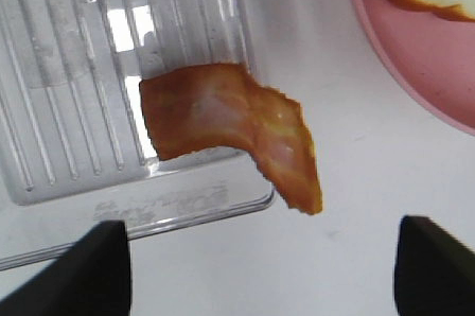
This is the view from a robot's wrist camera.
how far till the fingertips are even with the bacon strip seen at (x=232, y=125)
5.0 in
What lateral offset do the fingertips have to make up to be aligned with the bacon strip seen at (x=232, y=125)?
0.5 in left
